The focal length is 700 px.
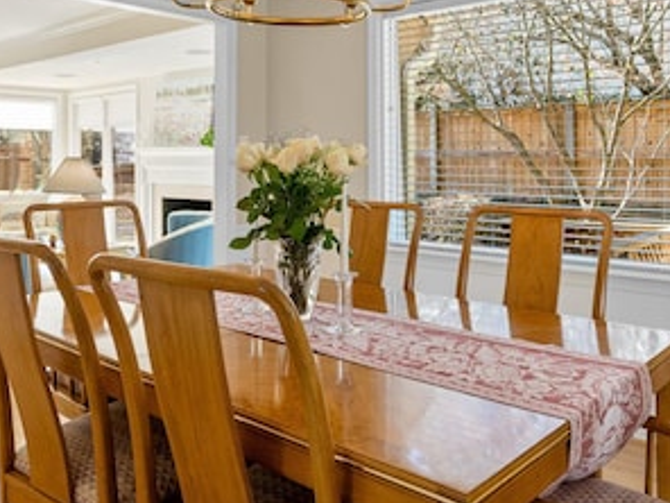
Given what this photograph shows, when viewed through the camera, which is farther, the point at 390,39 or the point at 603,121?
the point at 390,39

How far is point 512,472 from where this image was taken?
1.15 metres

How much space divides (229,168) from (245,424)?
3020 mm

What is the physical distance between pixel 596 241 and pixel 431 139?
99cm

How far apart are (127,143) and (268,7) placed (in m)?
4.77

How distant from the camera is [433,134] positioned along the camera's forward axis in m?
3.69

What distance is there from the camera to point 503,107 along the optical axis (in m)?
3.40

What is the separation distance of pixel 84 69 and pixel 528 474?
7.09m

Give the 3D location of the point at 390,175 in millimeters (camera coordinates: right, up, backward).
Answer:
(307, 435, -3869)

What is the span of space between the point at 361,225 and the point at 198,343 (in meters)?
1.62

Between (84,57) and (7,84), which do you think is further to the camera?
(7,84)

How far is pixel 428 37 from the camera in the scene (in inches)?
143

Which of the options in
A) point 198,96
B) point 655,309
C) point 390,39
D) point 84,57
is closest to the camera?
point 655,309

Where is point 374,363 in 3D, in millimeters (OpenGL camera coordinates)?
(89, -245, -1636)

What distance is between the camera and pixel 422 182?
12.4 ft

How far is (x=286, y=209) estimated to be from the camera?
1.73 metres

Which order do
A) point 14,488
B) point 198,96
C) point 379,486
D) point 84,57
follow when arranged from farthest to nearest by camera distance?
1. point 198,96
2. point 84,57
3. point 14,488
4. point 379,486

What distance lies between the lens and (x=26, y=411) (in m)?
1.71

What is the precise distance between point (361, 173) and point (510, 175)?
866 millimetres

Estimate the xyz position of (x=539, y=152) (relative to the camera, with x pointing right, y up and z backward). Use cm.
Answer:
(97, 48, -330)

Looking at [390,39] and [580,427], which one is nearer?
[580,427]

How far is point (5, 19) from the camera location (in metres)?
5.75

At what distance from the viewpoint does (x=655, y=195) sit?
119 inches
